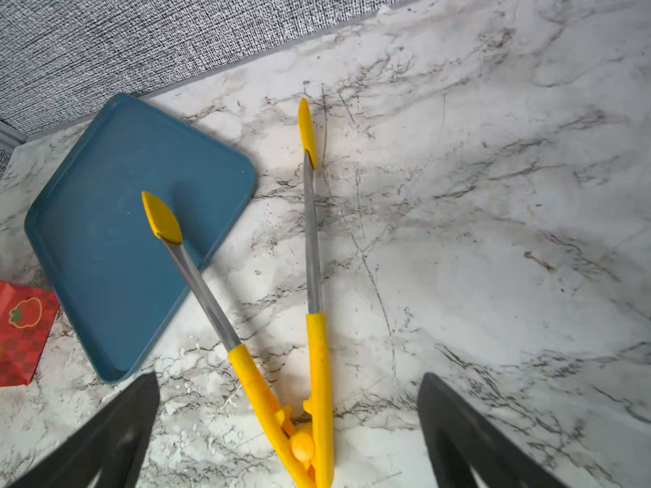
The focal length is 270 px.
Operator: Tell me how much farther the gripper must advance to line up with the dark blue tray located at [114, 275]. Report lengths in centimetres.
Robot: 21.9 cm
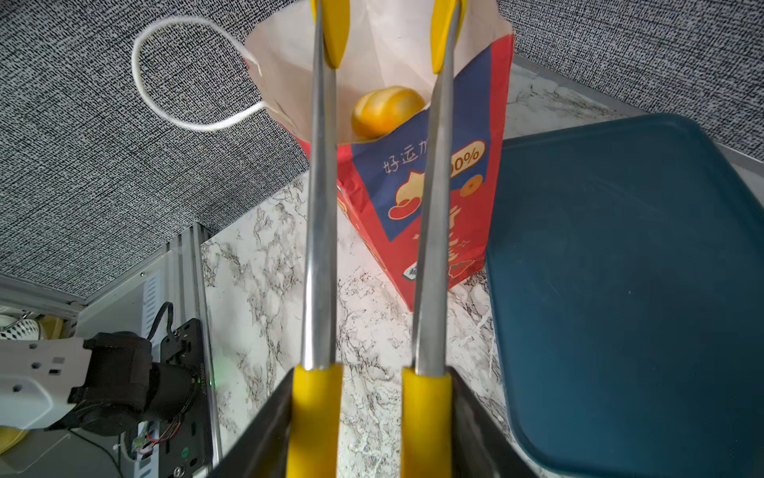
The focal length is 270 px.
Operator: Tell me how much farther the gripper must advance to line up with the dark blue tray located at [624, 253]. Report lengths in centimetres.
Robot: 19.7 cm
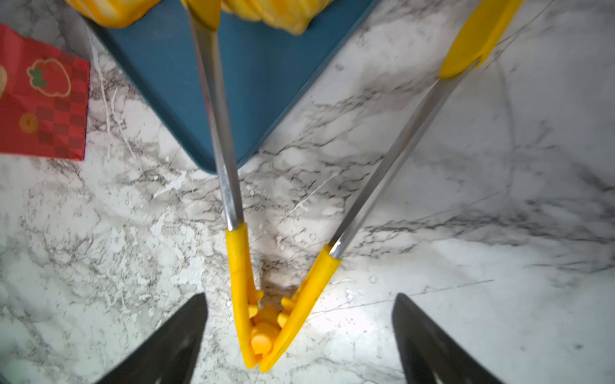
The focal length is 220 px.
Operator: Tell me how much farther the gripper must advance to line up with the dark blue tray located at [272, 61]. Report lengths in centimetres.
Robot: 14.2 cm
